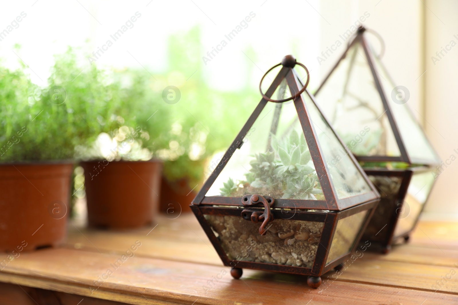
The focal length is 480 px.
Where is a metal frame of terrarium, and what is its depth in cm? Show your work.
Location: (289, 205)
Endpoints: (284, 59), (291, 273)
Span in pixels = √((291 - 284)² + (273 - 59)²) = 214 px
Actual span ≈ 17.9 cm
Distance from the camera = focal length · actual span / span in pixels = 480 · 17.9 / 214 = 40.1 cm
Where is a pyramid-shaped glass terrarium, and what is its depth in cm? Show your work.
Location: (286, 189)
Endpoints: (280, 271), (295, 61)
Span in pixels = √((295 - 280)² + (271 - 61)²) = 211 px
Actual span ≈ 18.0 cm
Distance from the camera = focal length · actual span / span in pixels = 480 · 18.0 / 211 = 40.9 cm
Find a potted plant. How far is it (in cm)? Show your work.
Location: (191, 122)
Endpoints: (184, 211), (199, 29)
Span in pixels = √((199 - 184)² + (211 - 29)²) = 183 px
Actual span ≈ 32.6 cm
Distance from the camera = focal length · actual span / span in pixels = 480 · 32.6 / 183 = 85.5 cm
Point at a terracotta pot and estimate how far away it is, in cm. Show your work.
Location: (122, 193)
Endpoints: (86, 198), (160, 185)
Span in pixels = √((160 - 86)² + (198 - 185)²) = 75 px
Actual span ≈ 10.7 cm
Distance from the camera = focal length · actual span / span in pixels = 480 · 10.7 / 75 = 68.5 cm
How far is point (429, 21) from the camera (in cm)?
70.8
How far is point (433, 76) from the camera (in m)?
0.706
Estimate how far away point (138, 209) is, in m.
0.693
